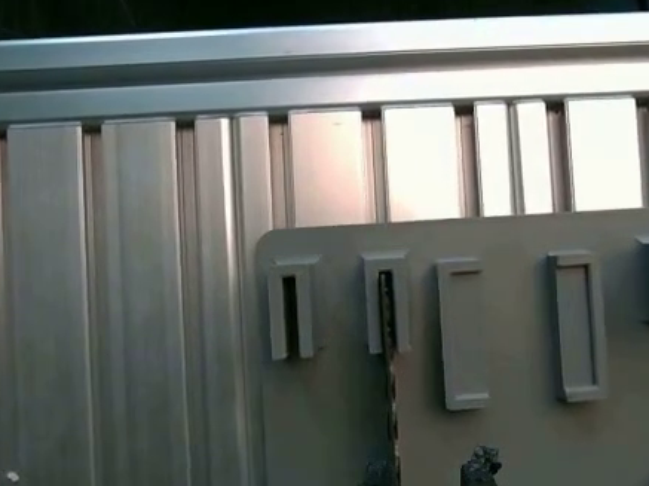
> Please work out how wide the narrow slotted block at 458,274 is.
1.7 cm.
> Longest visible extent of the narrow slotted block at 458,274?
5.9 cm.
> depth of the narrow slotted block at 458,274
23.6 cm.
